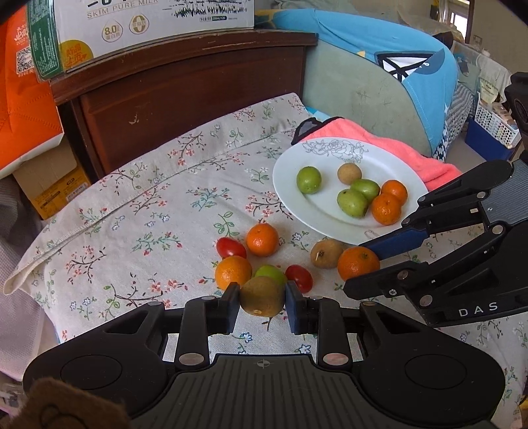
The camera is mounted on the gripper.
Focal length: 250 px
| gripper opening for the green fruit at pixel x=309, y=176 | 1.1 inches |
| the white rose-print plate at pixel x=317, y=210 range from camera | 10.1 inches |
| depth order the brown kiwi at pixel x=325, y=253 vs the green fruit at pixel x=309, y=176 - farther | The green fruit |
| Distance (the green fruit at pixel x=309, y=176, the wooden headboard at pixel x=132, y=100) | 9.7 inches |
